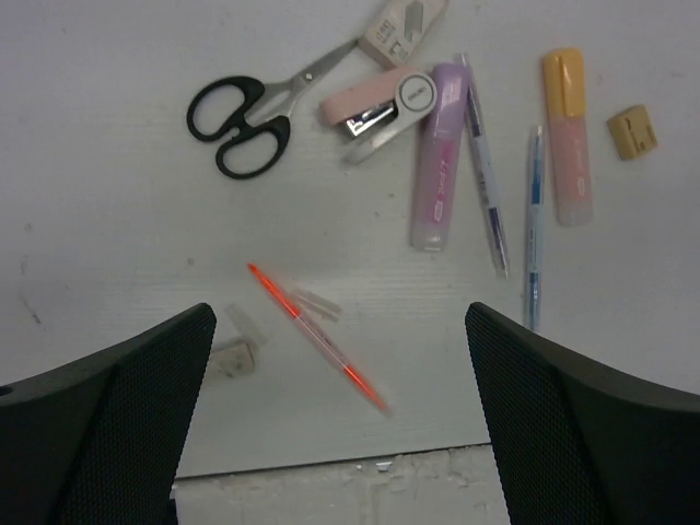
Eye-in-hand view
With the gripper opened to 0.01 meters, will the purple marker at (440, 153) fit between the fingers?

nope

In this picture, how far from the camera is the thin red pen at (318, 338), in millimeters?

287 millimeters

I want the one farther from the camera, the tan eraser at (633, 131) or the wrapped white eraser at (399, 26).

the tan eraser

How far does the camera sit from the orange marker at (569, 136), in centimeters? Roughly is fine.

29 centimeters

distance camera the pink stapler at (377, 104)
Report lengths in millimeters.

251 millimeters

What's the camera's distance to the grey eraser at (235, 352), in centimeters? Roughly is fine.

27 centimeters

